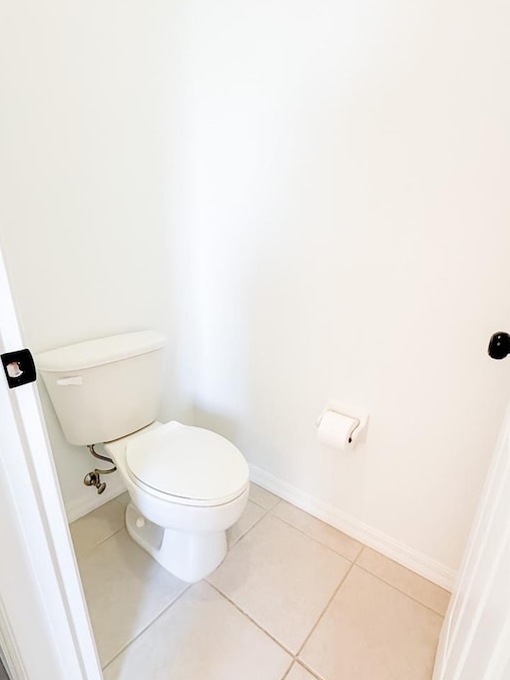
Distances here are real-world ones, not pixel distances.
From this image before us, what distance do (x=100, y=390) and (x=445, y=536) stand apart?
1276 mm

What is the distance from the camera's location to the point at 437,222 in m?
1.05

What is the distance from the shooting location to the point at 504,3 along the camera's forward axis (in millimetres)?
877

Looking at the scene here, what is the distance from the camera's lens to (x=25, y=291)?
3.91 feet

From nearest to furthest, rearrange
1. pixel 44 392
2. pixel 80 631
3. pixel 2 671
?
1. pixel 80 631
2. pixel 2 671
3. pixel 44 392

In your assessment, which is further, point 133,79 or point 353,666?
point 133,79

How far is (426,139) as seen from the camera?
1.02 metres

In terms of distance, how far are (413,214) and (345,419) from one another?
0.69 m

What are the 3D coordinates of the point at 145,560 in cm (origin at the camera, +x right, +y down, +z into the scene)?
(-41, 82, 133)

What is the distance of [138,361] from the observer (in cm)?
134

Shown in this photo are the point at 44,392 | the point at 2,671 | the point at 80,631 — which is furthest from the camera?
the point at 44,392

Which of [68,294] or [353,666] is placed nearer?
[353,666]

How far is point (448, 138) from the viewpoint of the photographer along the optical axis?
992 mm

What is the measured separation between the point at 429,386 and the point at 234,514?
2.38 ft

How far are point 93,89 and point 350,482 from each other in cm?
163

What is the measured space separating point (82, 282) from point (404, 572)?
1.56 metres

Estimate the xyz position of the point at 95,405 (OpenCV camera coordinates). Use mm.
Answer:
(-548, 231, 1261)

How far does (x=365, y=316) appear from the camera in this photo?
1234mm

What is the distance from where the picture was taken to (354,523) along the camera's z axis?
4.70ft

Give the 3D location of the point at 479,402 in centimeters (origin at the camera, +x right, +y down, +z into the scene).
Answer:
(66, 19, 107)

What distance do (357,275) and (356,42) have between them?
63 centimetres

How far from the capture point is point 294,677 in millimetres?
974

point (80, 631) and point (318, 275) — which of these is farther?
point (318, 275)
